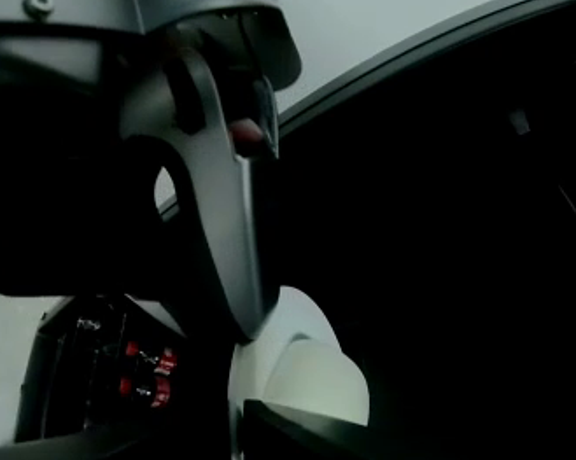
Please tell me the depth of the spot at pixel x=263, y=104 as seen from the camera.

11.2 cm

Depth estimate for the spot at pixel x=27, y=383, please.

35.2 cm

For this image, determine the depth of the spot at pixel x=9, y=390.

32.0 cm

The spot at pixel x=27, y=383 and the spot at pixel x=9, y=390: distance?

4.9 cm

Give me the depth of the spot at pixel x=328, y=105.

16.2 cm

